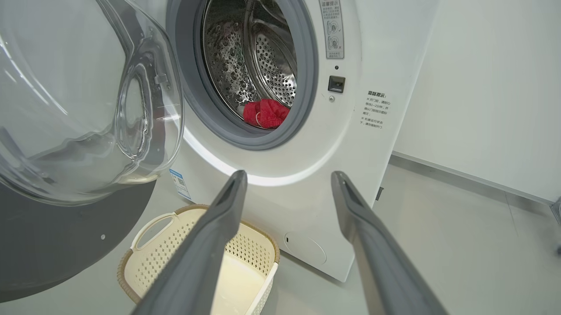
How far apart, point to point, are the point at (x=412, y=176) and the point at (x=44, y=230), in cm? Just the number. 101
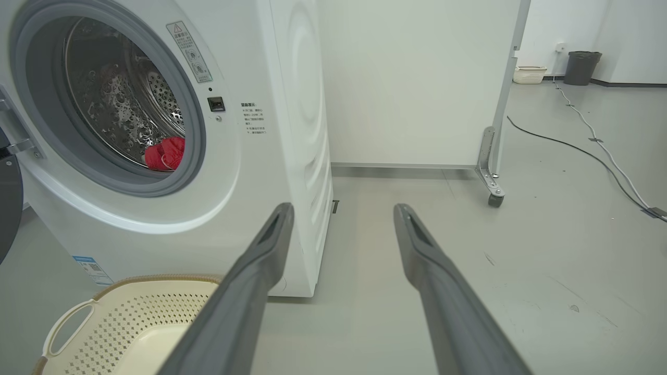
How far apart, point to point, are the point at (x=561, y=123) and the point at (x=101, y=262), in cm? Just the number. 215
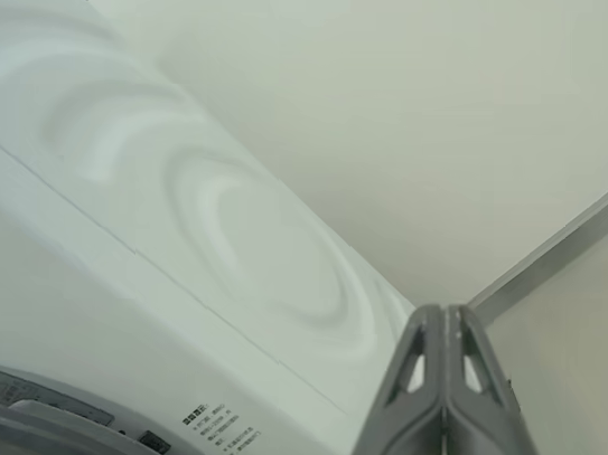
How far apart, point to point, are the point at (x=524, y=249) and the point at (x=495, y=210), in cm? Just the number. 10
